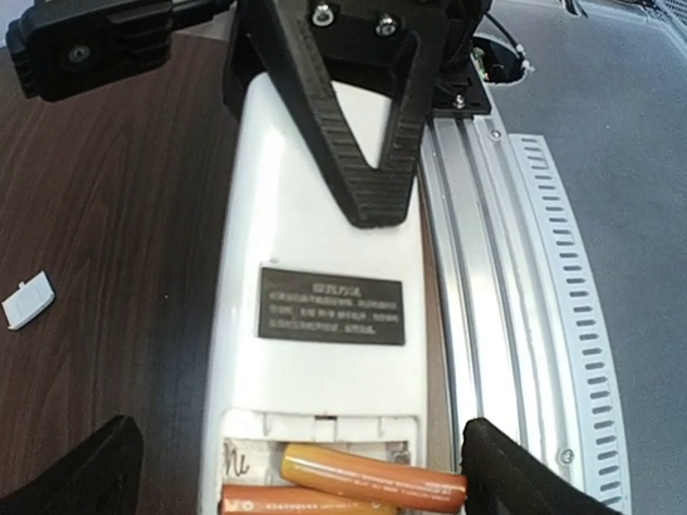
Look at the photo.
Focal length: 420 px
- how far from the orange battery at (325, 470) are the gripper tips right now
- Something like 0.014 metres.
